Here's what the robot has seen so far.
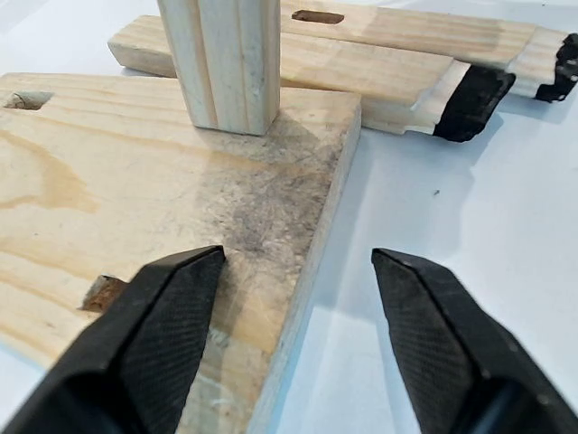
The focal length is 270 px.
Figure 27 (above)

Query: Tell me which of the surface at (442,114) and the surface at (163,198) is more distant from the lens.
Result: The surface at (442,114).
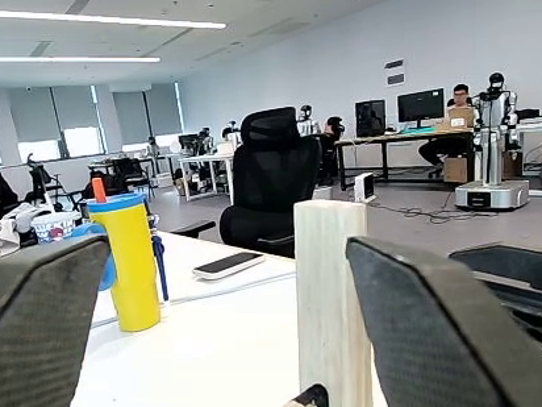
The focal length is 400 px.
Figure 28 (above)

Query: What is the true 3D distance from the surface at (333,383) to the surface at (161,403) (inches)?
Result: 11.7 inches.
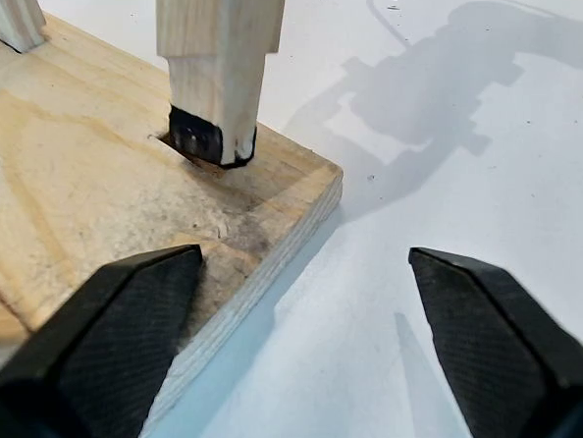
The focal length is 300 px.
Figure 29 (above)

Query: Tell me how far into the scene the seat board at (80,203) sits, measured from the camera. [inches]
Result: 4.3 inches.
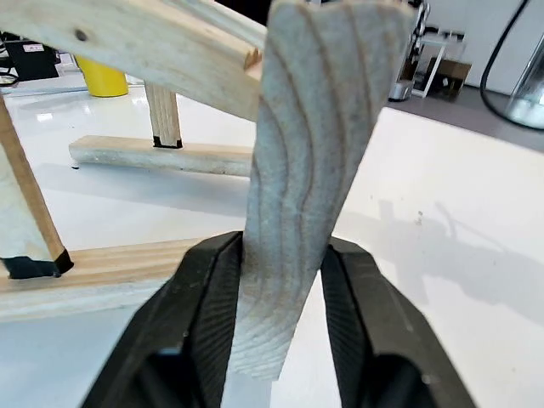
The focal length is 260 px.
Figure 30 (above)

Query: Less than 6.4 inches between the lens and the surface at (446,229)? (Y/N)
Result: N.
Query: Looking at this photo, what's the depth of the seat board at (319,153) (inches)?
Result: 2.7 inches.
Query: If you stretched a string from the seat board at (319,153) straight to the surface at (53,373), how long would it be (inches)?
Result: 6.6 inches.
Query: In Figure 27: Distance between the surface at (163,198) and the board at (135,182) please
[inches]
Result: 0.7 inches.
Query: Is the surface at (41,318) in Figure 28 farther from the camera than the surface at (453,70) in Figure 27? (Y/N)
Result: N.
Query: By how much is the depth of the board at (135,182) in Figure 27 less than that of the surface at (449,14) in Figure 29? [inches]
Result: 4.1 inches.
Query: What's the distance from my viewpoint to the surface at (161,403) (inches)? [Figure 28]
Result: 16.1 inches.
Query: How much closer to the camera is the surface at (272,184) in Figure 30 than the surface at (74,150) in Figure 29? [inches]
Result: 2.0 inches.
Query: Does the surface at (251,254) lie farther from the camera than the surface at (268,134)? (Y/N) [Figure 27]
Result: N.
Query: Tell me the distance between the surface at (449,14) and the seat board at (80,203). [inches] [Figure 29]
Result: 10.7 inches.
